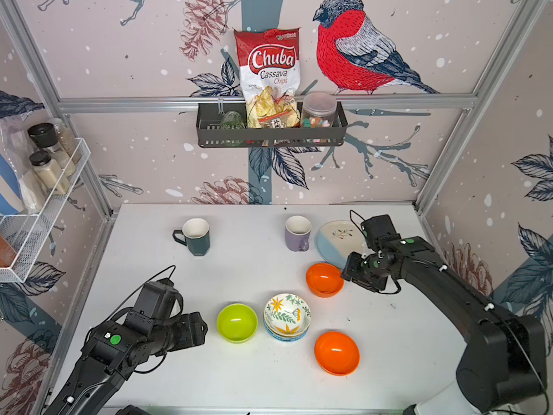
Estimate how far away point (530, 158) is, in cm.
79.3
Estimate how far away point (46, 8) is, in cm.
78.3
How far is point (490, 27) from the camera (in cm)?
82.3
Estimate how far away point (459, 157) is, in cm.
106.3
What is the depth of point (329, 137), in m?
0.903
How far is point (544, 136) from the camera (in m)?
0.741
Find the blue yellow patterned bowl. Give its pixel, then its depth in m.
(283, 338), 0.845 m
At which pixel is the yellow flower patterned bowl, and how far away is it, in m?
(286, 315), 0.903 m
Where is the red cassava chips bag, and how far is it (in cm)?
(268, 58), 80.3 cm
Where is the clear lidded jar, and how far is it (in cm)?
(318, 109), 82.9 cm
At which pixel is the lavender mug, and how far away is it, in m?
(298, 227), 1.093 m
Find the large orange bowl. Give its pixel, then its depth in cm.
(337, 352), 85.9 cm
